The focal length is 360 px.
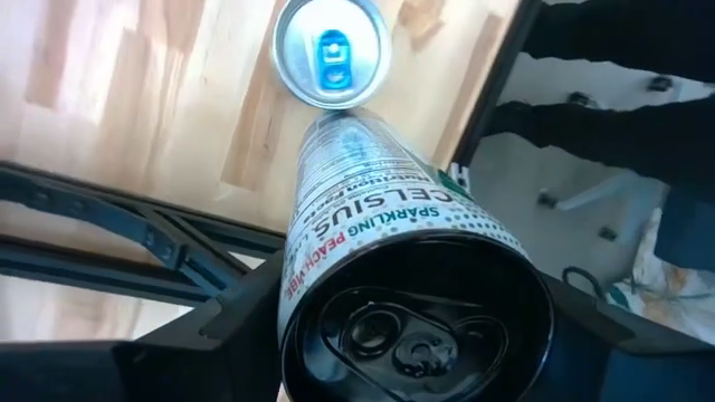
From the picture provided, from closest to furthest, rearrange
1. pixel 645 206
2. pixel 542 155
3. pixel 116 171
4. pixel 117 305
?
pixel 116 171 < pixel 117 305 < pixel 542 155 < pixel 645 206

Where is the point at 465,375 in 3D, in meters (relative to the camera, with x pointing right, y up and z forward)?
(0.023, -0.038, 0.080)

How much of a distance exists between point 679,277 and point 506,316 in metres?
2.019

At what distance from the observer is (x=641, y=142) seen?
2.678 feet

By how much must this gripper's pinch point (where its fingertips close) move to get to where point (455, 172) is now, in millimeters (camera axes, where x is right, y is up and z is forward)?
(79, 49, 231)

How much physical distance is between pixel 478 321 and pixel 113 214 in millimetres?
263

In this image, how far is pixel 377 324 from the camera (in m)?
0.076

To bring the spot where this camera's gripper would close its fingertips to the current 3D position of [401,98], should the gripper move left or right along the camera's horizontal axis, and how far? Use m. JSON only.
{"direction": "right", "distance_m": 0.025}

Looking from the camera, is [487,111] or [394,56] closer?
[394,56]

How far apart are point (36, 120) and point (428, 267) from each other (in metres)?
0.302

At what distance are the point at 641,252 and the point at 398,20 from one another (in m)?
1.992

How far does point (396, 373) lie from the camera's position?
79mm

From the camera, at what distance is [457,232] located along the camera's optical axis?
6.6cm

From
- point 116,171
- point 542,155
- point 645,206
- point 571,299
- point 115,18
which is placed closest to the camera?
point 571,299

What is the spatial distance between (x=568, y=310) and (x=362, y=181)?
51 millimetres

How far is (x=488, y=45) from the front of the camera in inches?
12.33

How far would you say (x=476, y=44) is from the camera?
310mm

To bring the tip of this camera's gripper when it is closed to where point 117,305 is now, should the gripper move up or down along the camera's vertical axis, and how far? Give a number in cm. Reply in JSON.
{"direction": "down", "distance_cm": 6.4}

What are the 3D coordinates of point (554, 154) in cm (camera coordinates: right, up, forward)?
(79.4, 20.4, 147.3)

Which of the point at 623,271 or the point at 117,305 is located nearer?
the point at 117,305

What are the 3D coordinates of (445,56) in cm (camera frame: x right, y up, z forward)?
(7.2, 12.6, 30.7)

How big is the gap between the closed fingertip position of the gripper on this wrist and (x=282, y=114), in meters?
0.212

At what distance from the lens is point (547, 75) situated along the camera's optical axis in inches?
53.42

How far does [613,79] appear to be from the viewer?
144.2cm

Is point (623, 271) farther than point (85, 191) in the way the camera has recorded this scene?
Yes

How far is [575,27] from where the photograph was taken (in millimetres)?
896
